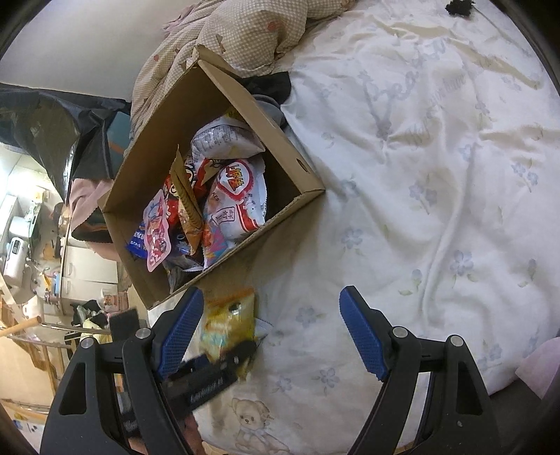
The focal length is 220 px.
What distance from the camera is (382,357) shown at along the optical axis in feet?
0.20

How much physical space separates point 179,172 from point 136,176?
0.15 m

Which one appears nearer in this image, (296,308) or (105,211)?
(296,308)

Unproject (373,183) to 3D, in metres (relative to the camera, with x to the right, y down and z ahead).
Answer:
(0.098, -0.047, 0.186)

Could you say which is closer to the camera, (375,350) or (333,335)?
(375,350)

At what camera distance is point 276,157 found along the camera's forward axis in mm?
151

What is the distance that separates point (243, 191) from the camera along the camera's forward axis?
19.7cm

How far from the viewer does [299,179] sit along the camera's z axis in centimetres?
15.4

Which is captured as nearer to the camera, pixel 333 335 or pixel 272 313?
pixel 333 335

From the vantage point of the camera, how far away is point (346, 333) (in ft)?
0.59

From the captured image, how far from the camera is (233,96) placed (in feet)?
0.54

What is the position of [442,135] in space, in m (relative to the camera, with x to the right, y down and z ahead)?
(0.145, -0.082, 0.126)

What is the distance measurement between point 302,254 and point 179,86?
23.0cm

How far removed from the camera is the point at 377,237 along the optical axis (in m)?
0.18

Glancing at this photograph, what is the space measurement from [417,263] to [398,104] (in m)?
0.16

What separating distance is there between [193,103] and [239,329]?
276mm

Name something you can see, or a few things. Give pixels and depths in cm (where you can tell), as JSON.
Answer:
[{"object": "pink packet", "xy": [157, 231], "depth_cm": 25.6}, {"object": "checked duvet", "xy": [251, 32]}, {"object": "white flowered sheet", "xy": [437, 175], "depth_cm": 14.0}, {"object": "box", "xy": [174, 115], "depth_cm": 21.7}, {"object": "bag", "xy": [229, 319]}]

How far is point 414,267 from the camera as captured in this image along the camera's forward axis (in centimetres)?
15.2
